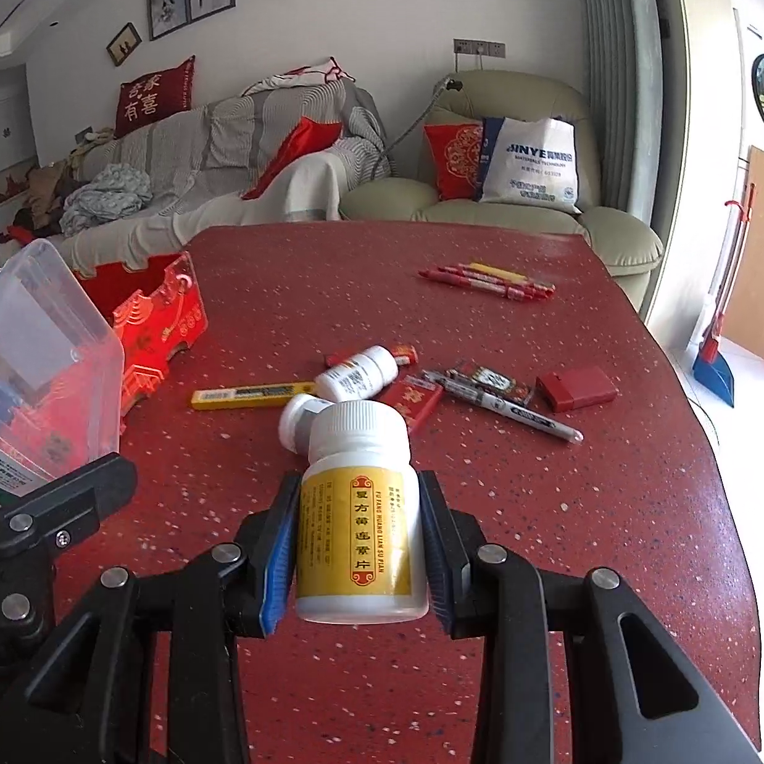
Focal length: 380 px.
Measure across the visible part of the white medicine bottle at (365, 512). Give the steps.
Real size ≈ 3.1 cm
Edge pixels: (300, 512), (419, 512)
Size in pixels = 419 − 300 = 119 px
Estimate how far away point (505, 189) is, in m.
0.998
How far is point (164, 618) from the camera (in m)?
0.060
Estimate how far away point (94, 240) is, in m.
1.438
